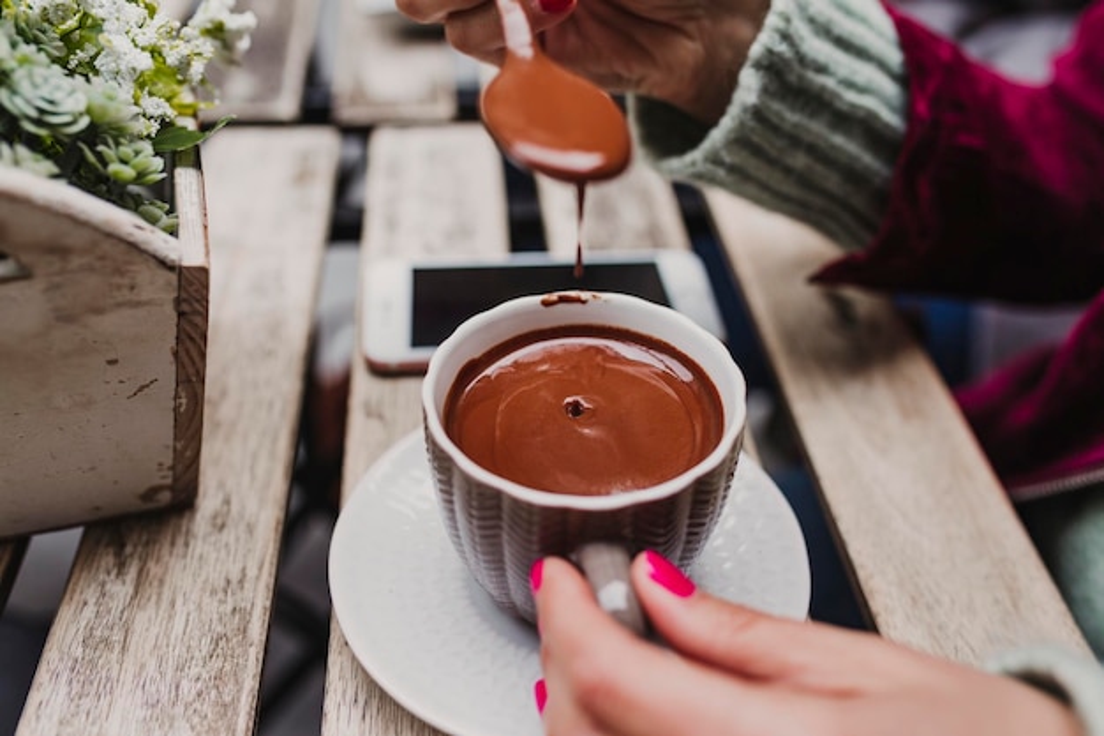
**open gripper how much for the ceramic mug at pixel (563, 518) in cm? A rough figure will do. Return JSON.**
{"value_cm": 9}

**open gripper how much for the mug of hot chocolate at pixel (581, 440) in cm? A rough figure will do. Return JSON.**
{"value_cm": 10}

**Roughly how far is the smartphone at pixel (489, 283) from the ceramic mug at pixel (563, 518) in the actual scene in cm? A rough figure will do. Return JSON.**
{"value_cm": 20}

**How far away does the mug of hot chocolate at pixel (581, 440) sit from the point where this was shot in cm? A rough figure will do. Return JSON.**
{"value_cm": 43}

